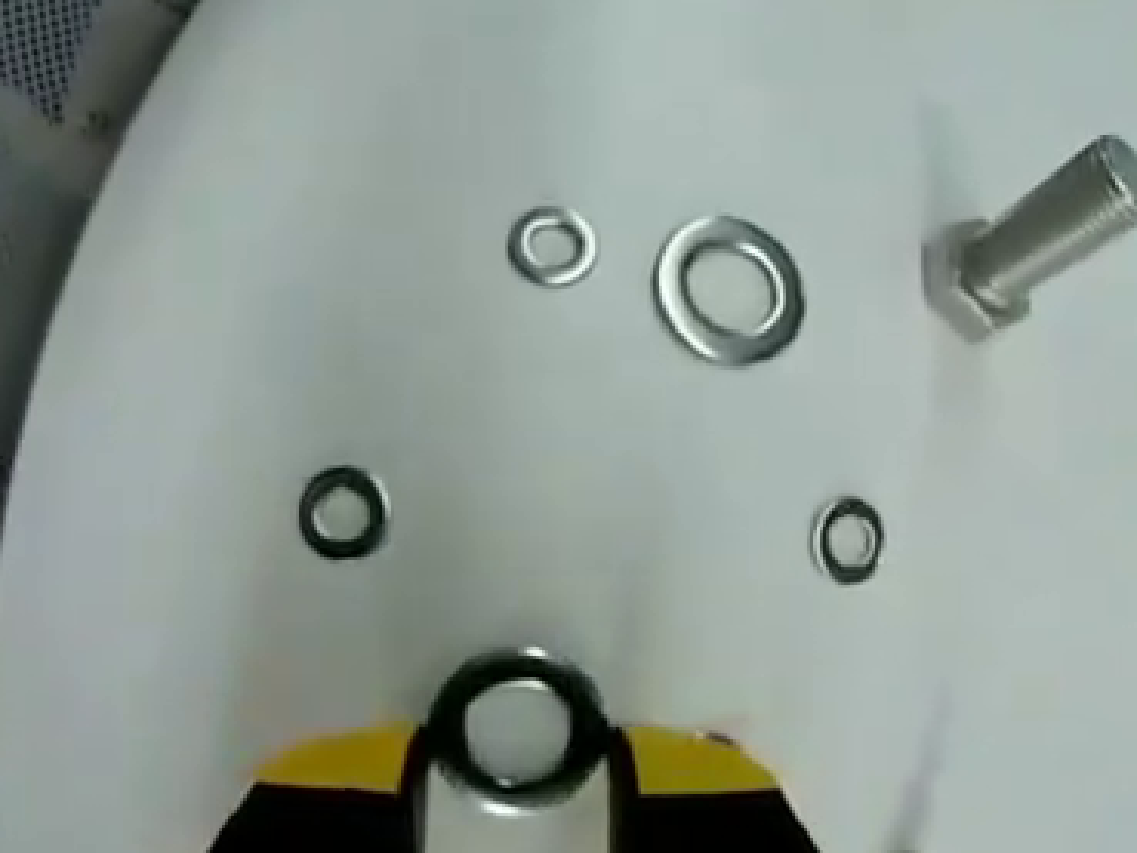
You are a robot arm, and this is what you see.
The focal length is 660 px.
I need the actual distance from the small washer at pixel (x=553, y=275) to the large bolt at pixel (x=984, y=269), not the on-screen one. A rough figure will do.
Roughly 11 cm
